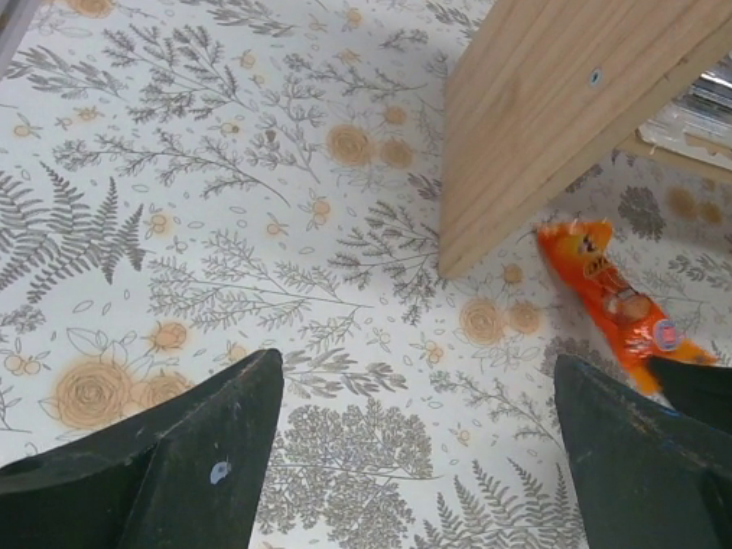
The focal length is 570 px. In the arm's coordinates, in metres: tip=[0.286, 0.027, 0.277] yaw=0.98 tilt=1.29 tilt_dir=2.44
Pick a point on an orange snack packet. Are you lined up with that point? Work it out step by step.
Orange snack packet: pixel (640, 331)
Spot straight below the gripper: (273, 462)
Offset right in the image ≈ 0.257 m
Offset up in the image ≈ 0.102 m
Image right, in the arm's axes = (cos(yaw), sin(yaw)) = (cos(0.98), sin(0.98)) = (0.557, 0.830)
Image up, in the arm's axes = (-sin(yaw), cos(yaw)) = (-0.830, 0.557)
Move = offset right × image right + offset up × image up = 0.257 × (0.557, 0.830) + 0.102 × (-0.830, 0.557) = (0.058, 0.270) m
New position = tip + move = (0.286, 0.027) + (0.058, 0.270) = (0.344, 0.297) m
Distance to move = √(0.058² + 0.270²) = 0.276 m
Lined up (within 0.02 m)? 0.276 ≥ 0.02, so no
